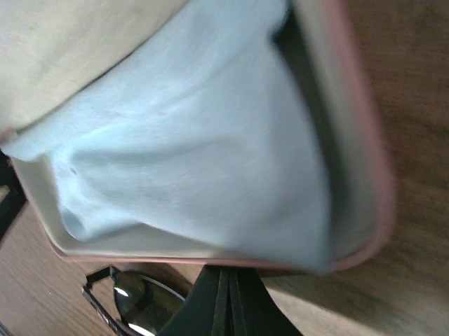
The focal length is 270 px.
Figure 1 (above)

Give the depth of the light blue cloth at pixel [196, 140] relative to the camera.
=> Around 79 mm
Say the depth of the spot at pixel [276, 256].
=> Around 80 mm
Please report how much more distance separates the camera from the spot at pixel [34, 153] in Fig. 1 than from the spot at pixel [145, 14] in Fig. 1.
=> Around 57 mm
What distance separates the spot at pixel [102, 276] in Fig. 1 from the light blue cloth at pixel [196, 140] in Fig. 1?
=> Around 111 mm
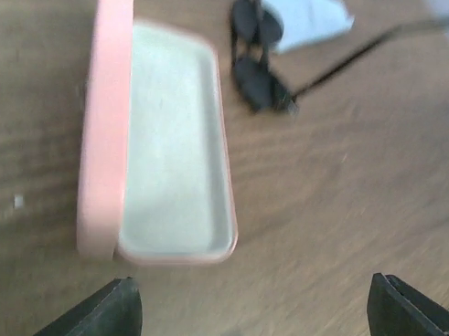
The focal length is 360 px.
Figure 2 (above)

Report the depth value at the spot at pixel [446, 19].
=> Around 616 mm
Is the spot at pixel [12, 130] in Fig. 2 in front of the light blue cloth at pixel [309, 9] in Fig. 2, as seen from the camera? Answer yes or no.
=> Yes
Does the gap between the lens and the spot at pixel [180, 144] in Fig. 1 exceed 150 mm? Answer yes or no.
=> No
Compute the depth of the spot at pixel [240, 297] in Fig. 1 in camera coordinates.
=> Around 64 mm
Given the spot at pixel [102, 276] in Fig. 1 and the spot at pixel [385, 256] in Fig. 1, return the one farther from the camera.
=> The spot at pixel [102, 276] in Fig. 1
